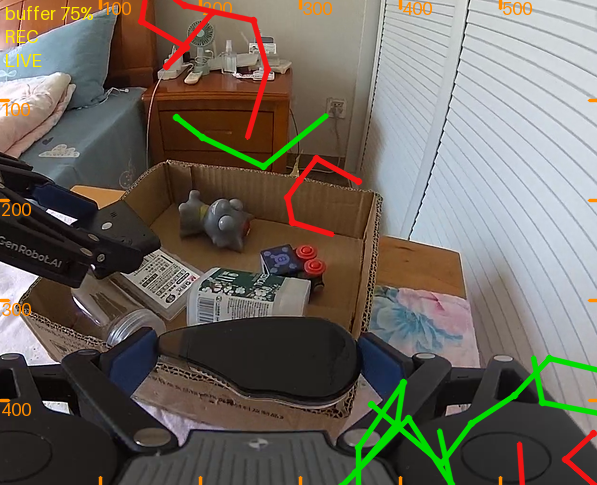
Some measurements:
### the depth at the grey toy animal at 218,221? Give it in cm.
It's about 34.8 cm away.

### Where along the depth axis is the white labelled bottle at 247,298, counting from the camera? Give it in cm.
Somewhere near 23.8 cm.

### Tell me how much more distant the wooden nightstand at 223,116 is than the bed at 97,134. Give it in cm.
It's 23.0 cm farther away.

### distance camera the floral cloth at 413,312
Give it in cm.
I'd estimate 33.3 cm.

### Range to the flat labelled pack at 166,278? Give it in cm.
Close to 30.4 cm.

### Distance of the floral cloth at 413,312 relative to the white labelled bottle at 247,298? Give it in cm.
Around 17.9 cm.

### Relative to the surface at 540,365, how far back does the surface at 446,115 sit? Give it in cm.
Around 29.6 cm deeper.

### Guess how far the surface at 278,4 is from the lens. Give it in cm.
About 113.6 cm.

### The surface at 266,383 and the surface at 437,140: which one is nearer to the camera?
The surface at 266,383, by the look of it.

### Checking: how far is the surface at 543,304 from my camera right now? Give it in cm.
33.8 cm from the camera.

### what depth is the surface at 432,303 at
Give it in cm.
The surface at 432,303 sits about 34.4 cm away.

